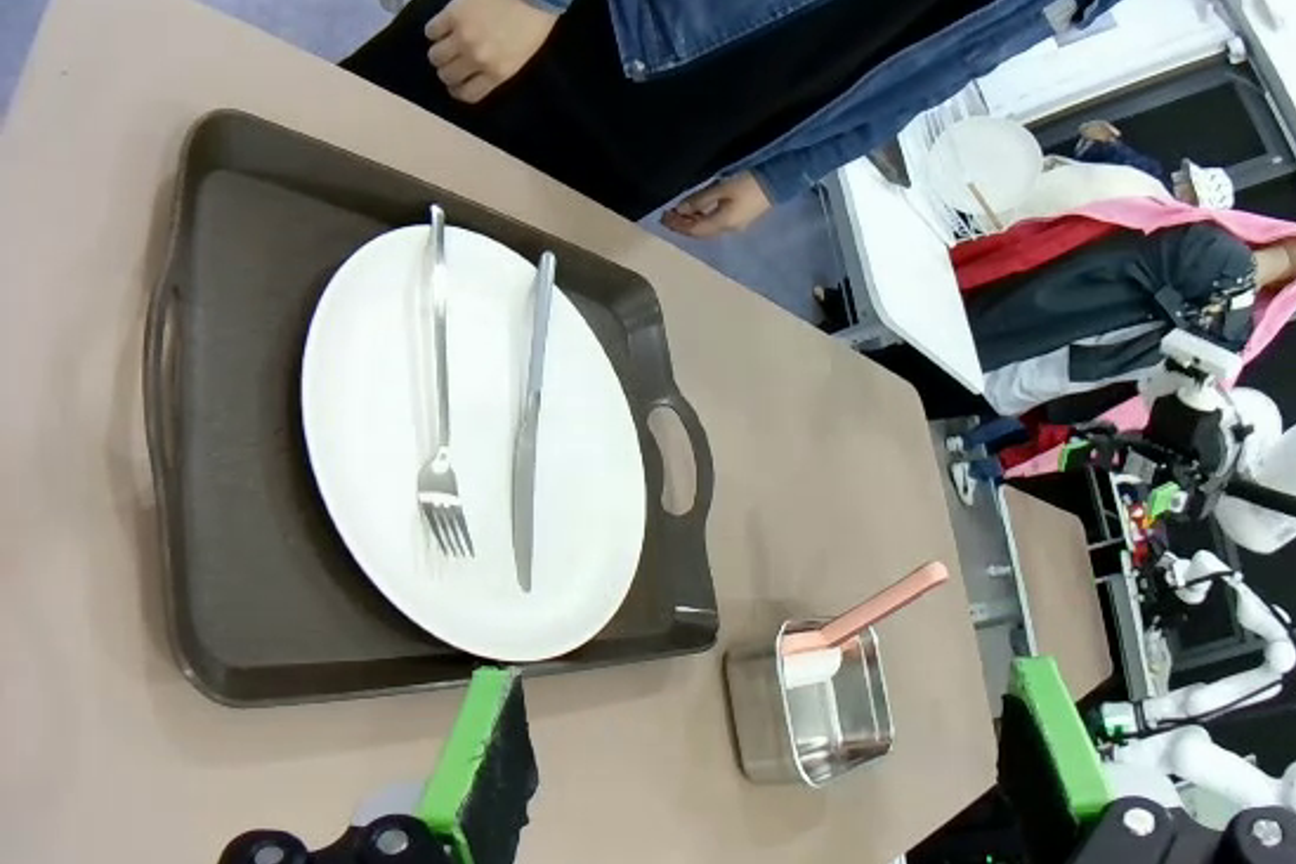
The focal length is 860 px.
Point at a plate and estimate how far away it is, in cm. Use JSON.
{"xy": [369, 374], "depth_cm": 41.2}
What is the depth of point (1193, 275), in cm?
177.3
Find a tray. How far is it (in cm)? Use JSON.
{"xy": [275, 612], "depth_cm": 34.0}
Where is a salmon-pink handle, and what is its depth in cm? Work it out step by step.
Location: (921, 581)
Edges: (783, 655), (947, 570)
Apparent span = √((947 − 783)² + (655 − 570)²) = 185 px
Actual span ≈ 13.7 cm
Depth = focal length × actual span / apparent span = 860 × 13.7 / 185 = 63.7 cm
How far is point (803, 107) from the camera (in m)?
0.67
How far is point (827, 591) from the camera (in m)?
0.82
